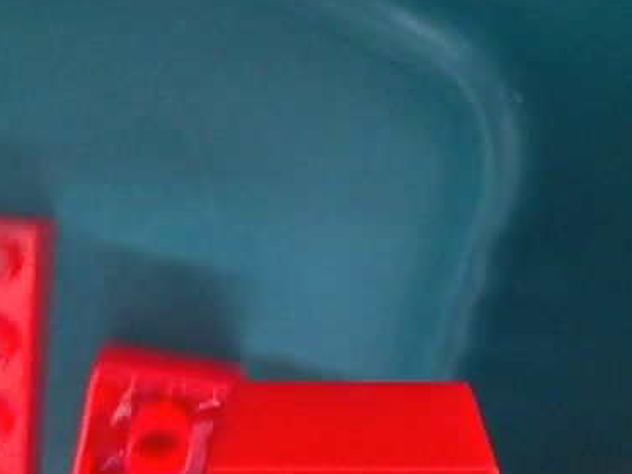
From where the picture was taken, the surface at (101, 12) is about 144 millimeters away.
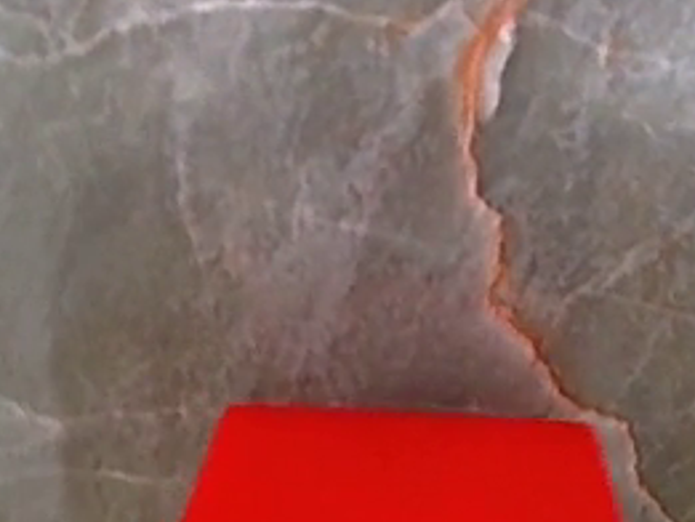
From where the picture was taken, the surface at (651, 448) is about 93 millimeters away.
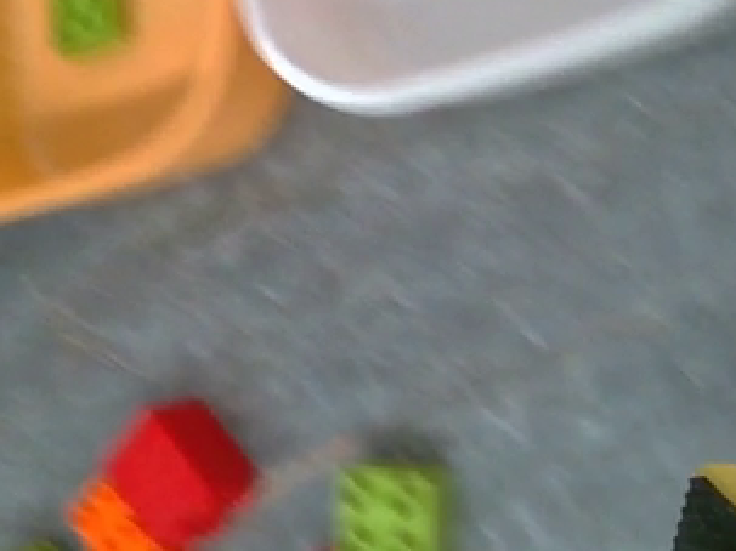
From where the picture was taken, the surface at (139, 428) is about 341 millimeters away.
